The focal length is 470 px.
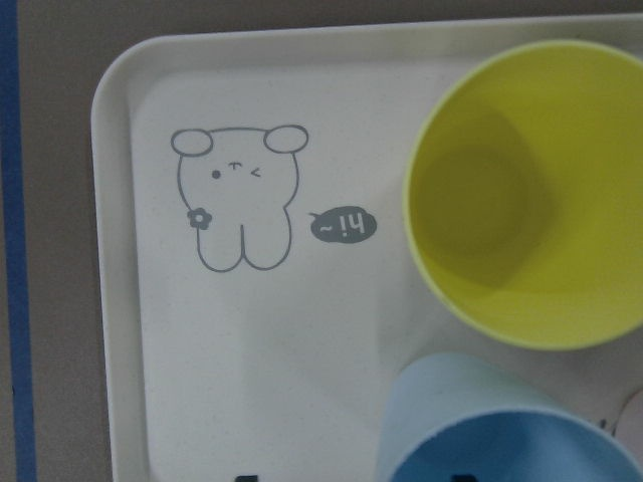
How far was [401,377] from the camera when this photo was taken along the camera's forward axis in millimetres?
198

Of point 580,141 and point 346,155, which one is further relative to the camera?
point 346,155

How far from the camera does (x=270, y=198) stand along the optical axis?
20.2 cm

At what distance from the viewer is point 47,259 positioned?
0.211 metres

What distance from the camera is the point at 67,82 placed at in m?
0.205

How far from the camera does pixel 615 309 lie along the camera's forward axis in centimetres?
12.3

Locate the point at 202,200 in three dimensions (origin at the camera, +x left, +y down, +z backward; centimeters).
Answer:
(5.2, -1.9, -20.3)

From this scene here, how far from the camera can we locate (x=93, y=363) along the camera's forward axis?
0.698ft

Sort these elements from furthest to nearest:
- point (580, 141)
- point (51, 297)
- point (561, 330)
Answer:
point (51, 297) > point (580, 141) > point (561, 330)

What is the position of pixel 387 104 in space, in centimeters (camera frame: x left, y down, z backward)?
(-2.7, -5.8, -19.6)

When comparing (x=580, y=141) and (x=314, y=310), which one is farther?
(x=314, y=310)

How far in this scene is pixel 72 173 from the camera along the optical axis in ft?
0.680

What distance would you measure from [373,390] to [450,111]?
123 mm

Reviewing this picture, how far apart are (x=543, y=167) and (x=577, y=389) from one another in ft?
0.318

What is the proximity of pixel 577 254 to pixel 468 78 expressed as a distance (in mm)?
77

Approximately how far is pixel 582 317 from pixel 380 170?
0.325ft

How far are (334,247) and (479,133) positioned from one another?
0.244 feet

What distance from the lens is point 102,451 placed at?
0.707 ft

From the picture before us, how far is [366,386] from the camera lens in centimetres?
20.5

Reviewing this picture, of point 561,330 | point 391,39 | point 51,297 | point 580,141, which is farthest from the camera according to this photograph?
point 51,297

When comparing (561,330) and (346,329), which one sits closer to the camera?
(561,330)

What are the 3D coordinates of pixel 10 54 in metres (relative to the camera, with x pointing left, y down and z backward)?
(0.138, -0.084, -0.205)

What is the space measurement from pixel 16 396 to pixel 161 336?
0.076 metres
